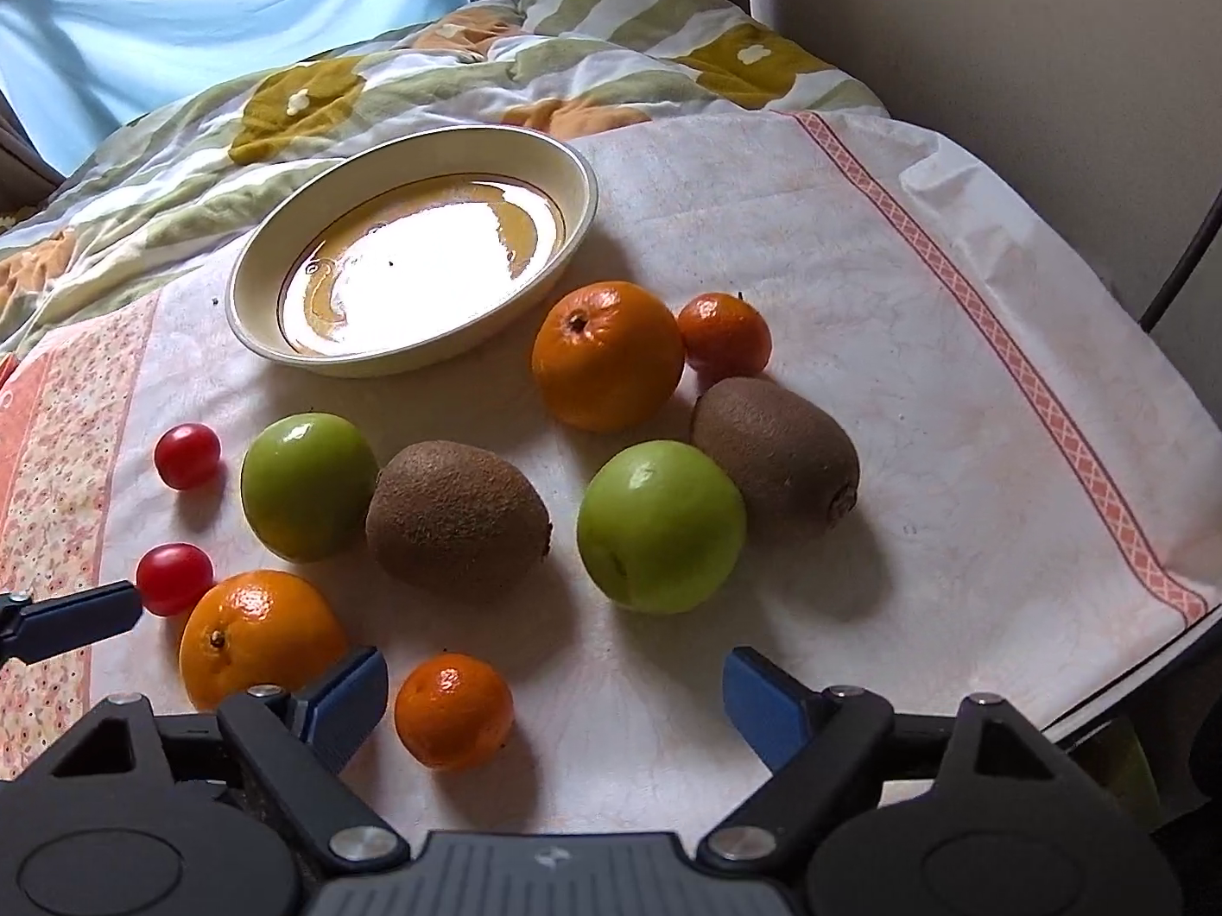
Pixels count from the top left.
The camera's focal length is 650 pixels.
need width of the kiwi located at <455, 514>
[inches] about 2.5 in
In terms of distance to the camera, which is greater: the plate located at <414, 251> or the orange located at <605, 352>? the plate
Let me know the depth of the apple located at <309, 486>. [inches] about 8.7 in
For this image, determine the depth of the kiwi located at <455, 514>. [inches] about 8.3 in
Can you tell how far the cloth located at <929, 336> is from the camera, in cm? about 25.8 cm
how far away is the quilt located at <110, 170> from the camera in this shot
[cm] about 96.8 cm
